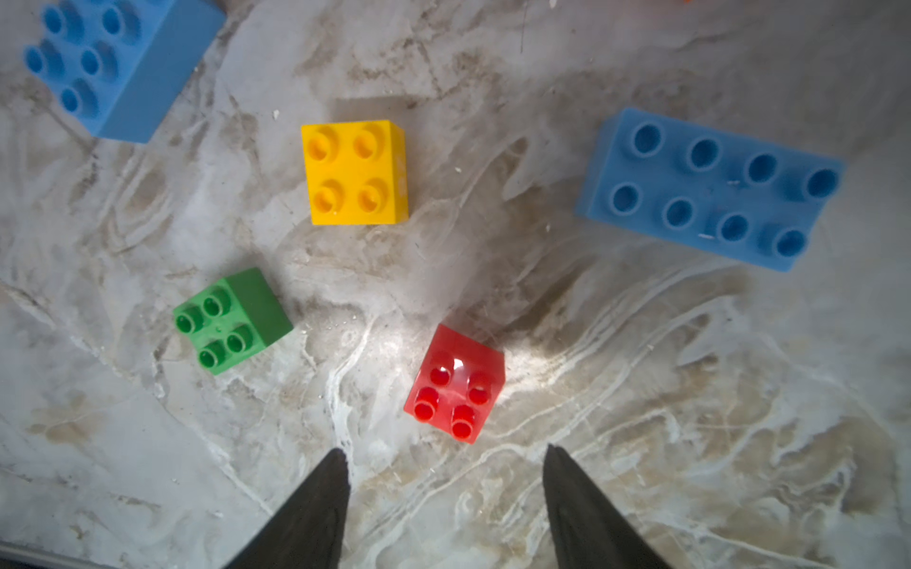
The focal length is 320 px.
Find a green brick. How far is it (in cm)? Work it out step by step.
Position in the image: (232, 321)
Opposite edges: (211, 286), (251, 355)
Apparent size = √((251 - 211)² + (355 - 286)²) = 80 px
True size ≈ 3.1 cm
Distance from the camera = focal length × true size / apparent size = 320 × 3.1 / 80 = 12.4 cm
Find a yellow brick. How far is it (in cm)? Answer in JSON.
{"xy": [352, 152], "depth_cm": 10.6}
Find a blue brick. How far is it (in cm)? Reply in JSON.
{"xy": [729, 194], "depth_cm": 9.7}
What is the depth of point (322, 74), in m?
0.12
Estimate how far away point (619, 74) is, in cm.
10.9
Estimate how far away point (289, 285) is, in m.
0.15
